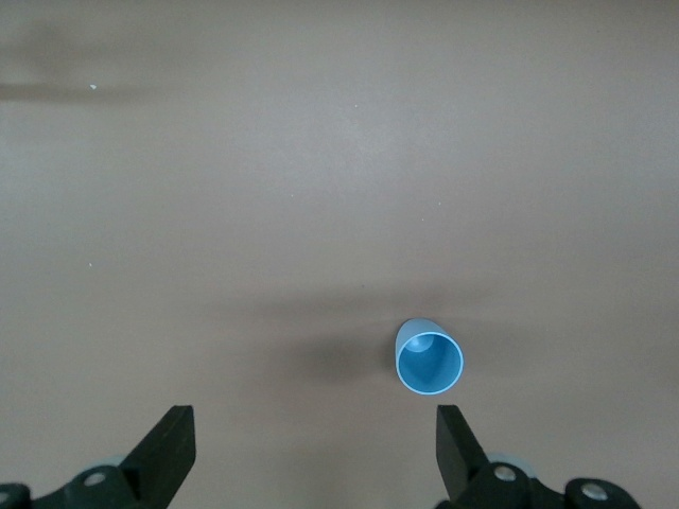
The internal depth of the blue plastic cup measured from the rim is 9.5 cm.
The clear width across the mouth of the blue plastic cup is 7.2 cm.
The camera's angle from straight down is 8°.
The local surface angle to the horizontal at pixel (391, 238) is 0°.
